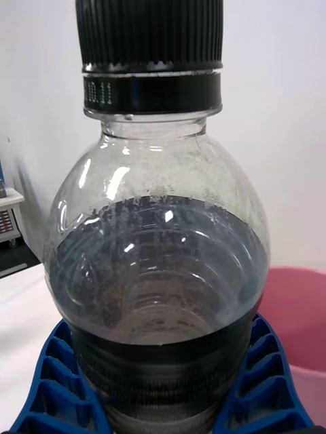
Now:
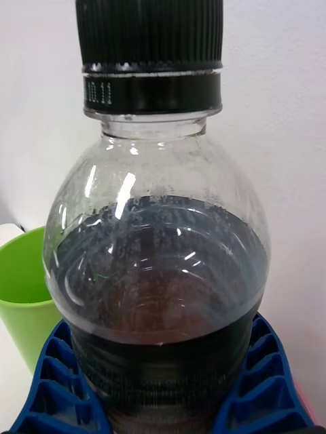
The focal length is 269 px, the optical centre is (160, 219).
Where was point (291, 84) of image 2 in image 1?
out of view
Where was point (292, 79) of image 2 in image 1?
out of view
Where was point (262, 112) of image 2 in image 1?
out of view
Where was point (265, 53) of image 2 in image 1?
out of view
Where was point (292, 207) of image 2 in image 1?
out of view
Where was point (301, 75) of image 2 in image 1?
out of view
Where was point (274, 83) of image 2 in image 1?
out of view
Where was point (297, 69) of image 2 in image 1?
out of view
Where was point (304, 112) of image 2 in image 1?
out of view
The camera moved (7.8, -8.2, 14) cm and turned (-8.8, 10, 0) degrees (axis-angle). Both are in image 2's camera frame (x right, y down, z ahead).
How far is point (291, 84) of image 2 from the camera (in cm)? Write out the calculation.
Match in image 1: out of view, so can't triangulate
Depth: about 22.0 cm
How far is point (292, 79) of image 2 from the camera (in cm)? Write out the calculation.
Match in image 1: out of view, so can't triangulate
Depth: about 21.8 cm
